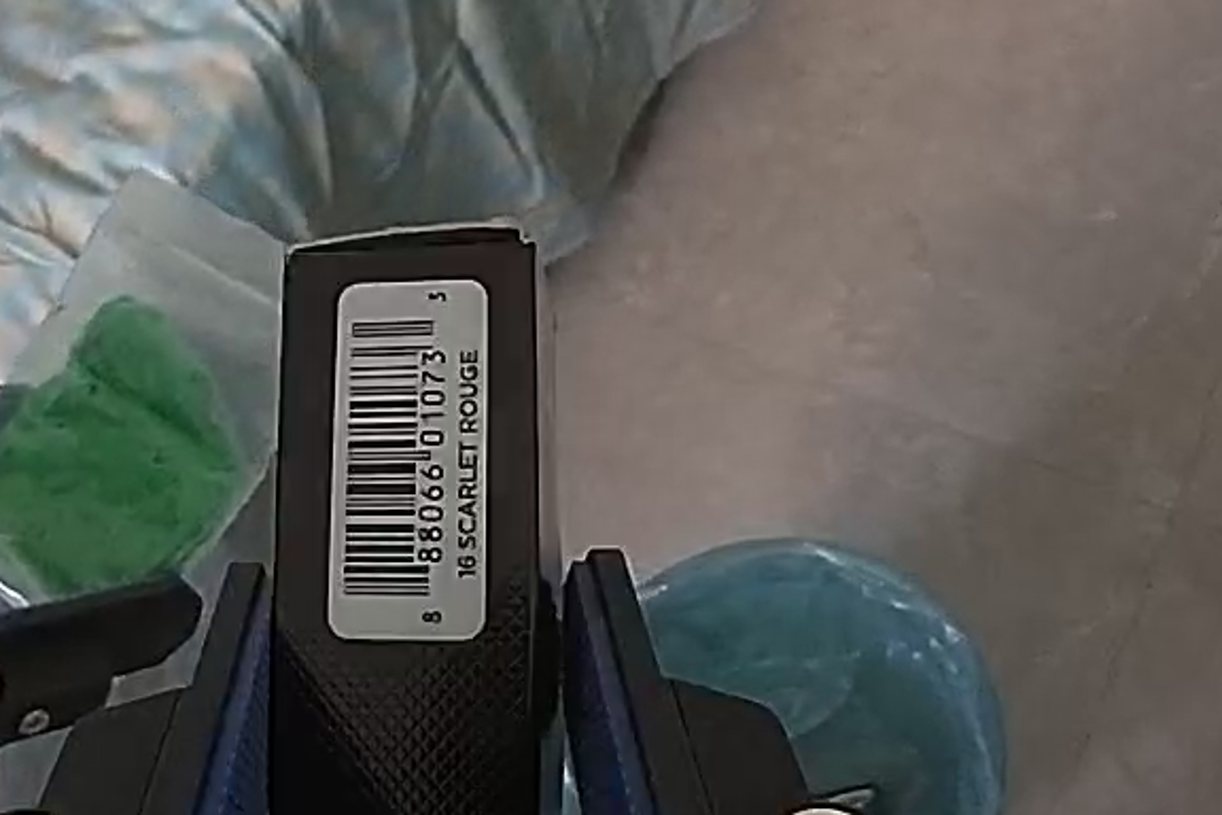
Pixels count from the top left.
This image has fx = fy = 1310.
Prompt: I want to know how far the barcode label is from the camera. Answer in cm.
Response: ~11.1 cm

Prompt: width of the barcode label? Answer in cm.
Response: ~1.5 cm

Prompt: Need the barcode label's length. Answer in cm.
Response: ~3.3 cm

